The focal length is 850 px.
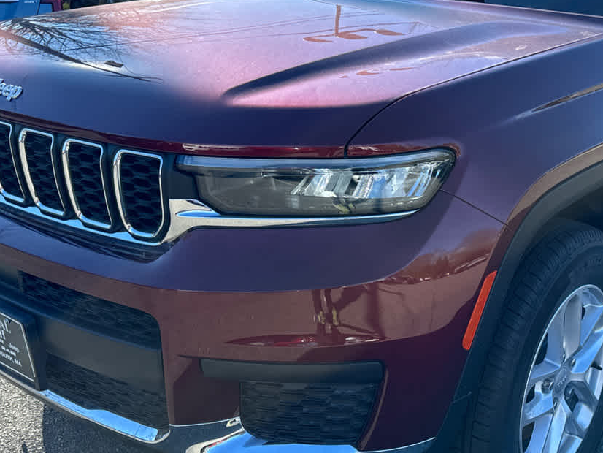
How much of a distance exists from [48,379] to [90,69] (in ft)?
2.44

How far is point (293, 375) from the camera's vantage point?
1.76 metres

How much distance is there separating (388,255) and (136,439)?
0.72m

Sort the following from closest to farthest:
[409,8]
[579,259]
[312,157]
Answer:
[312,157] < [579,259] < [409,8]

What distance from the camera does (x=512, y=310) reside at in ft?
6.47

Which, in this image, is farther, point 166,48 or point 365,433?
point 166,48

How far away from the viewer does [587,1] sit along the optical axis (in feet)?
8.41

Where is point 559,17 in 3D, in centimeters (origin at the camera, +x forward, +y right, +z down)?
(251, 78, -64)

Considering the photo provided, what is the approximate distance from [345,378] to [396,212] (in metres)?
0.35

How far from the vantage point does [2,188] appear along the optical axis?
2221mm

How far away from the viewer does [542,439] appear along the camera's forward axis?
7.42 ft

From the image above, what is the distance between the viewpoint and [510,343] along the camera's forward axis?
1944 mm

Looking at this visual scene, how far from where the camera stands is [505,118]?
1875 millimetres

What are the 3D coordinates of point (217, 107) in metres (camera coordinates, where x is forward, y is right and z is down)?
(1.78, -0.17, -0.25)

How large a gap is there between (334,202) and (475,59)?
0.59 meters

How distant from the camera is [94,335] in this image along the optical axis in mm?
1928

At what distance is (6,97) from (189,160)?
61 cm

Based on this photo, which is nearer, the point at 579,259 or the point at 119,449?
the point at 579,259

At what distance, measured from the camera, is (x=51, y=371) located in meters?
2.13

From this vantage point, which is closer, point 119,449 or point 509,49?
point 509,49

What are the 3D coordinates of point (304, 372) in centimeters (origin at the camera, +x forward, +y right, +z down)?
(175, 1, 30)

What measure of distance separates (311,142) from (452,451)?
2.81 ft

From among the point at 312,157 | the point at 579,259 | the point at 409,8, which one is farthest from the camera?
the point at 409,8
